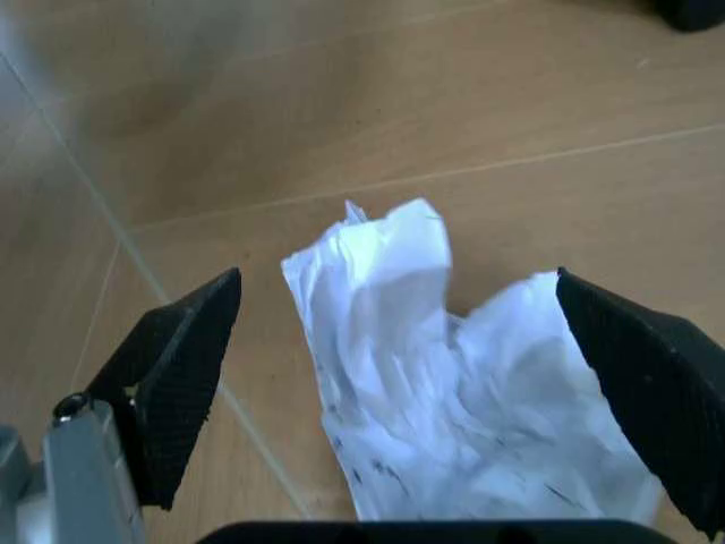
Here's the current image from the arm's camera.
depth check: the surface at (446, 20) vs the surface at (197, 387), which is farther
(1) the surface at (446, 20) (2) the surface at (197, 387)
1
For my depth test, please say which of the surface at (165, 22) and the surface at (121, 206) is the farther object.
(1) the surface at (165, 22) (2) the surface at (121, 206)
1
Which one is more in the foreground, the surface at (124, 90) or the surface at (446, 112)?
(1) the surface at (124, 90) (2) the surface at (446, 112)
2
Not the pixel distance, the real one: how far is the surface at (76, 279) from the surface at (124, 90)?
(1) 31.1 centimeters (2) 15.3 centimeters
2
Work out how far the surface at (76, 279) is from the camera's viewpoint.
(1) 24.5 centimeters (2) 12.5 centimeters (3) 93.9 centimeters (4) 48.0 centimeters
1
